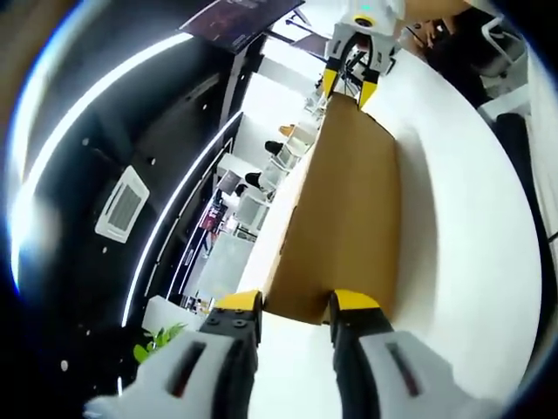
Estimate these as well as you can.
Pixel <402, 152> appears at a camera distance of 248 mm.
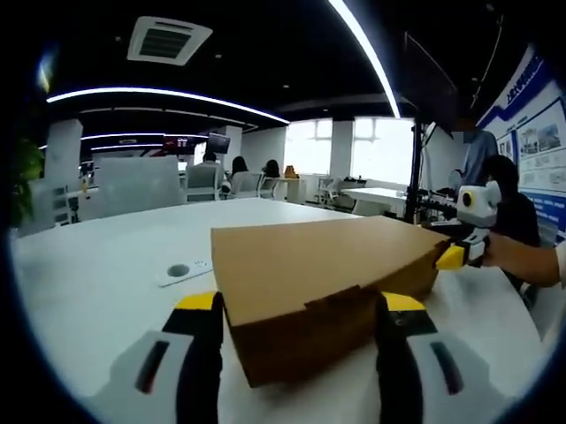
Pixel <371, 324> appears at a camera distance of 139 mm.
